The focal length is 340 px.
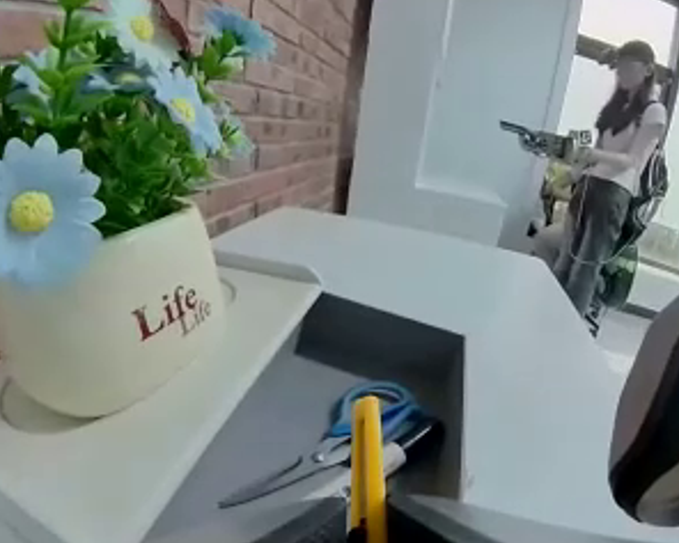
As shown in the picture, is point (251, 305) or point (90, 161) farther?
point (251, 305)

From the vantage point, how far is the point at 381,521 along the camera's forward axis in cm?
9.6

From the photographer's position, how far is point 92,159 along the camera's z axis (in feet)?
0.377

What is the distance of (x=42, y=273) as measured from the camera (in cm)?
7.6

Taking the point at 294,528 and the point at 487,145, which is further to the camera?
the point at 487,145

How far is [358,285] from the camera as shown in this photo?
0.467 metres

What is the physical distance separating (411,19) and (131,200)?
130.1cm

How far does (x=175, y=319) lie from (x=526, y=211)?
8.924 ft

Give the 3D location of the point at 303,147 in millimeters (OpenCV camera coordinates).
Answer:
(-103, -360, 988)

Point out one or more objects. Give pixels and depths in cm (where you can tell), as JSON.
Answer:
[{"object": "flower pot", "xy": [104, 326], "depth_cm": 12.8}, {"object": "yellow utility knife", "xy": [365, 509]}, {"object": "grey box", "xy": [384, 360], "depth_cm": 29.5}]

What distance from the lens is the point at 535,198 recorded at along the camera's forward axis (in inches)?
92.55

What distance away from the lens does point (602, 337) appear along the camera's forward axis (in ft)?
6.513

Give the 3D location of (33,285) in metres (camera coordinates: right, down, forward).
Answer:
(-0.080, 0.001, 0.075)

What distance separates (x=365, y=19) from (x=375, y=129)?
483 millimetres

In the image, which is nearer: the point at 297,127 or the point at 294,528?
the point at 294,528

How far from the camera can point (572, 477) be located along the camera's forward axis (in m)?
0.198

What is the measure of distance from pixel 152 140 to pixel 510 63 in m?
2.652

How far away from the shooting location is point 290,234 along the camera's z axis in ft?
2.118
